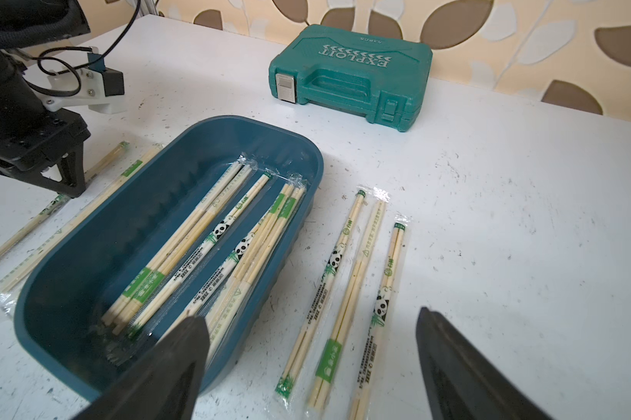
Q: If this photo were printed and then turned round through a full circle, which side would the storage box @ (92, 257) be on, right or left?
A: Left.
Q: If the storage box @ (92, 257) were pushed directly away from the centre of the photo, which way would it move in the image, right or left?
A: Left.
